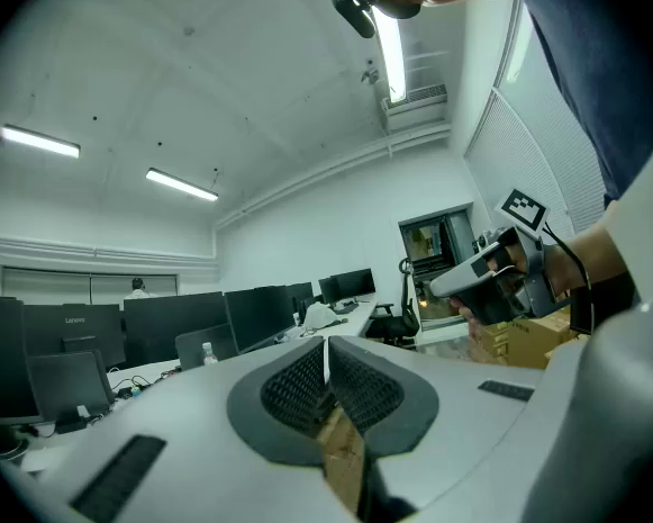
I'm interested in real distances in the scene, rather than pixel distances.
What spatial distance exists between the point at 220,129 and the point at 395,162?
2.698 meters

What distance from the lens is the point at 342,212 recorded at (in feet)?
8.833

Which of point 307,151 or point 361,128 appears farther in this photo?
point 307,151

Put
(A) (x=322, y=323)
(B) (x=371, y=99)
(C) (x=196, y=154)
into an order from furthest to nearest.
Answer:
(C) (x=196, y=154) → (B) (x=371, y=99) → (A) (x=322, y=323)

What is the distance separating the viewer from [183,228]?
2832 mm

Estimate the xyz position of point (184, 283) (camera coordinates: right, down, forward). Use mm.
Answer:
(-2947, 501, 2912)

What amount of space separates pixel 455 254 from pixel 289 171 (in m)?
3.300

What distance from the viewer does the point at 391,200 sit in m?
2.388

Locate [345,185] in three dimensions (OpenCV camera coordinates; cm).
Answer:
(32.7, -129.2, 269.2)

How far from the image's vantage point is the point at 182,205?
109.78 inches

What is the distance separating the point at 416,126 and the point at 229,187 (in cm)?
354.5

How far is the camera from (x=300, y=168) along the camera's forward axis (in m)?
2.939

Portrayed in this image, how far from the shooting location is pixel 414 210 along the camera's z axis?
225.6 centimetres

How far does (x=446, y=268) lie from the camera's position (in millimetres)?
2542

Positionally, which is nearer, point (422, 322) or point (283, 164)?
point (422, 322)

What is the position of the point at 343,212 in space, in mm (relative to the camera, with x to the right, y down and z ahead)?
(277, -807, 2683)

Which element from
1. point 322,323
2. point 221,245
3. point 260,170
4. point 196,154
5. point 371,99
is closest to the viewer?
point 322,323

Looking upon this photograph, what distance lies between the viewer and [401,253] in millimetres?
2298

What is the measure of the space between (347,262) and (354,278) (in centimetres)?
31.3

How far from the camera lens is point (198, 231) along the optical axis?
3148mm

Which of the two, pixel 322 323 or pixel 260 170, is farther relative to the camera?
pixel 260 170

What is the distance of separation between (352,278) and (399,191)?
1498mm

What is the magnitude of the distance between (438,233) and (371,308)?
1909mm
